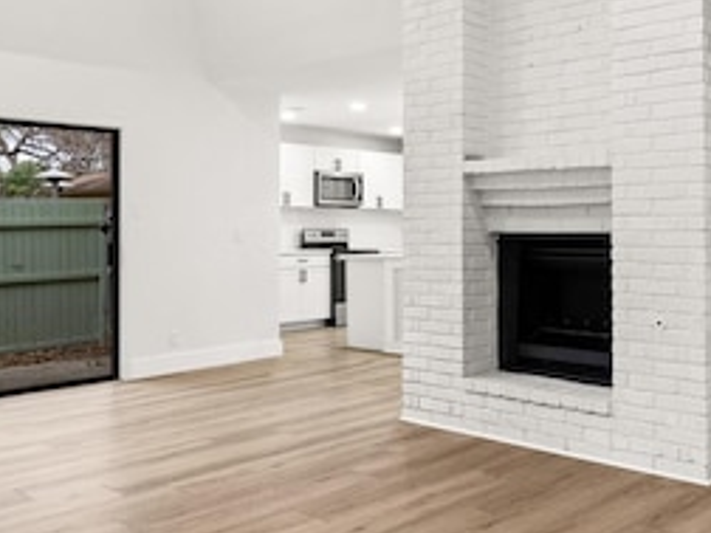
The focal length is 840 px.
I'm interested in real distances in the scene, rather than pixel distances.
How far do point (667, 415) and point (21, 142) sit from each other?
5047 mm

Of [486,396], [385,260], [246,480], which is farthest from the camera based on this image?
[385,260]

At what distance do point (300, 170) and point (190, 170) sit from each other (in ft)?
9.54

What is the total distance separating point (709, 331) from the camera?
161 inches

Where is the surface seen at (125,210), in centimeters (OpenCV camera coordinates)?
(-187, -47, 693)

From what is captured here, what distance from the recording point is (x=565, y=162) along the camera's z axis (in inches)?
181

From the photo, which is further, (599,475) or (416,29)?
(416,29)

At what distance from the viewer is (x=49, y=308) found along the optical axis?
6.89 m

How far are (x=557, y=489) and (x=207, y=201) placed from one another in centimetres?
449

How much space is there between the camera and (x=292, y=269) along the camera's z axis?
10140mm

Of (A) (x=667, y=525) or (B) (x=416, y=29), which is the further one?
(B) (x=416, y=29)

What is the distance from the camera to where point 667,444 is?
4.19 metres

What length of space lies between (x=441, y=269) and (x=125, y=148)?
10.3ft

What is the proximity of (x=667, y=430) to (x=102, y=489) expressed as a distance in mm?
2754

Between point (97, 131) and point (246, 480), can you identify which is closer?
point (246, 480)

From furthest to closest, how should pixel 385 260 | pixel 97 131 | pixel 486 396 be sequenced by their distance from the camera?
pixel 385 260 → pixel 97 131 → pixel 486 396

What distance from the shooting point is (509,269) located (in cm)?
529

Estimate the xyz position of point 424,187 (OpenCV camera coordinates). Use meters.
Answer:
(0.44, -0.50, 5.21)

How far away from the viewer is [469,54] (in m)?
5.04

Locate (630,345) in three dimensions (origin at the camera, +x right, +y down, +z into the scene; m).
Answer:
(1.43, 0.40, 4.35)

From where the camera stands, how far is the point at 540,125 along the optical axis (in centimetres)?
497

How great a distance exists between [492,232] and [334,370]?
8.35 ft

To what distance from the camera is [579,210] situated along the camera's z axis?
486cm
